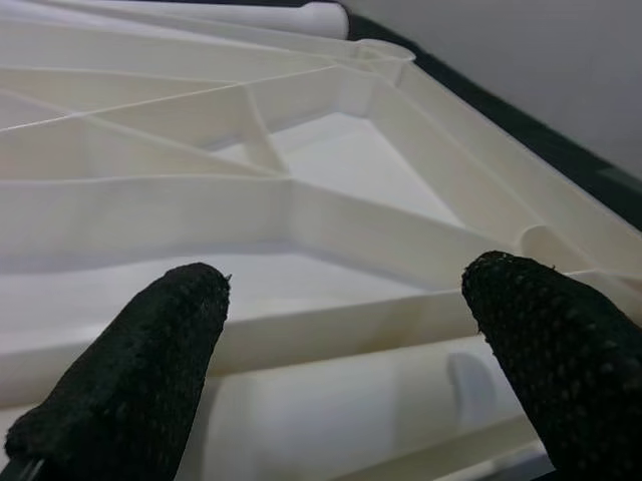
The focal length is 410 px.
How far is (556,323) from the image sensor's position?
71 millimetres

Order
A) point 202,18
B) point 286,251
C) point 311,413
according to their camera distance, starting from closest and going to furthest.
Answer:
point 311,413
point 286,251
point 202,18

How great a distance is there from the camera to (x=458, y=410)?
0.125 meters

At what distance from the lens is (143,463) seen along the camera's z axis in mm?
61

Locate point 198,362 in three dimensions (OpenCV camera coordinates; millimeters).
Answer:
(-25, 24, 80)

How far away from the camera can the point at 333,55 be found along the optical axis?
307 mm

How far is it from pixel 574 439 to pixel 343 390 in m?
0.062

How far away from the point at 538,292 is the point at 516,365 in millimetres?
16

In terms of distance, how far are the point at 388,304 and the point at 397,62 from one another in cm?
25.5

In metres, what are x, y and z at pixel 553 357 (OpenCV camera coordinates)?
(0.039, 0.020, 0.070)

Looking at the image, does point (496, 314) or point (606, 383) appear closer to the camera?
point (606, 383)

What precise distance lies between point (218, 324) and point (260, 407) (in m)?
0.026

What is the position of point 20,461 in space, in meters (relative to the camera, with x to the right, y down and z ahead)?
(-0.037, 0.027, 0.050)

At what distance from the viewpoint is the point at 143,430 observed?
0.200 feet

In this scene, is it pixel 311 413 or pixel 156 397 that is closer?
pixel 156 397

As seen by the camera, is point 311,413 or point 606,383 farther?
point 311,413

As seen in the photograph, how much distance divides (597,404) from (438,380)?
6.9 centimetres

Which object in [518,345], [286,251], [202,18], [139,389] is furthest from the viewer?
[202,18]

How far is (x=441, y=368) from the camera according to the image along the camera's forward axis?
0.425 ft

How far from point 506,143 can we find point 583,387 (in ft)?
0.745

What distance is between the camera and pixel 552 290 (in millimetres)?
75

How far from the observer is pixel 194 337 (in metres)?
0.078

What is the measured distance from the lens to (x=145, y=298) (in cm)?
7.6
